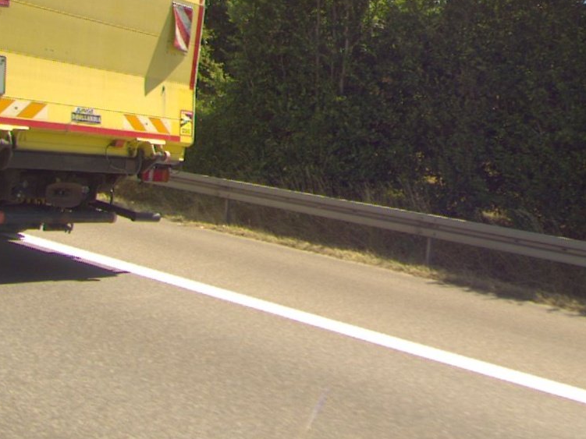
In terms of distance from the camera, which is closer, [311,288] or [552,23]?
[311,288]

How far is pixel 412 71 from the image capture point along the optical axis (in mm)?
14088

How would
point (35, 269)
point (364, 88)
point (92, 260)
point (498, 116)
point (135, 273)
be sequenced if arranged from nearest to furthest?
point (35, 269) → point (135, 273) → point (92, 260) → point (498, 116) → point (364, 88)

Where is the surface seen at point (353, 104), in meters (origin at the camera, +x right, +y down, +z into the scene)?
(1.19, -2.14, 14.84)

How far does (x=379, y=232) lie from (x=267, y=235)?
196 centimetres

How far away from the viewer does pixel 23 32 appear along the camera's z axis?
214 inches

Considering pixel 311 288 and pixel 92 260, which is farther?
pixel 92 260

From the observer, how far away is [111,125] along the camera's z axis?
6219 millimetres

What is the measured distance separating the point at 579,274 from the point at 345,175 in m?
5.00

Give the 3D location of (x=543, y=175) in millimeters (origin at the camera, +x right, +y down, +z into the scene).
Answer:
(4165, -696, 12351)

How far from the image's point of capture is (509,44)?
12.6 metres

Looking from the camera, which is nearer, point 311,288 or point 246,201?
point 311,288

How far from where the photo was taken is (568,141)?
1189 cm

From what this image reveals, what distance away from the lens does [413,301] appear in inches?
329

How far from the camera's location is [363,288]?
346 inches

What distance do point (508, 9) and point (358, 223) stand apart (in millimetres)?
4944

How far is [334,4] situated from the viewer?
50.7ft

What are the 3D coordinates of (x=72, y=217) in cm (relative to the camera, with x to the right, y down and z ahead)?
(-171, -3, 649)

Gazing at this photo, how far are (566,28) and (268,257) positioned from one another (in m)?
6.21

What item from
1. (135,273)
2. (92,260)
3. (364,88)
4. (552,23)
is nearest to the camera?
(135,273)

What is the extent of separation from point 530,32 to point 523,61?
0.65 metres

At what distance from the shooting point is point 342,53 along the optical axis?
1645 centimetres

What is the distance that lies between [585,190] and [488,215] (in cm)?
323
